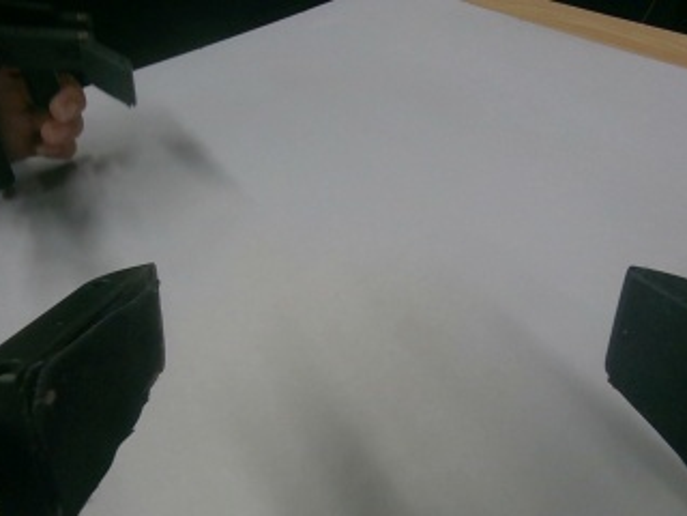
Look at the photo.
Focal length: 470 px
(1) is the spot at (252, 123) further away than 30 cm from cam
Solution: yep
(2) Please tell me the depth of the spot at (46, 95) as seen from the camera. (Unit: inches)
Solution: The camera is 11.2 in from the spot at (46, 95).
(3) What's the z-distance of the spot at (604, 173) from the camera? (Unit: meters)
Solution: Roughly 0.272 m from the viewpoint.
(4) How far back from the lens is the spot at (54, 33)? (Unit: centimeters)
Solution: About 25.8 cm.
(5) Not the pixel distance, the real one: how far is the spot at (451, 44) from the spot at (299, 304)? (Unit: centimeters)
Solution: roughly 31.0 cm
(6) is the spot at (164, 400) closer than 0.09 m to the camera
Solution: nope
